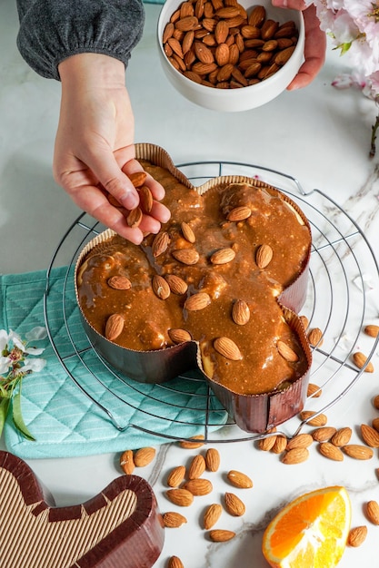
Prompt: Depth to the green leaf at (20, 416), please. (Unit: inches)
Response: Approximately 35.0 inches.

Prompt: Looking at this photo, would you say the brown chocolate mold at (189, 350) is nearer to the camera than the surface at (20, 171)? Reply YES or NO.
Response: YES.

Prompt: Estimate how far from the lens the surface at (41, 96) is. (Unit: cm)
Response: Approximately 108.7 centimetres.

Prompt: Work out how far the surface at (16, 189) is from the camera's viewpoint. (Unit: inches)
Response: Approximately 40.4 inches.

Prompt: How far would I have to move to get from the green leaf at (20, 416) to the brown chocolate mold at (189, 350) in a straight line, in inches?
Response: Approximately 6.2 inches.

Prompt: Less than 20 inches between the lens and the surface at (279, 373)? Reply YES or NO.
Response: NO.

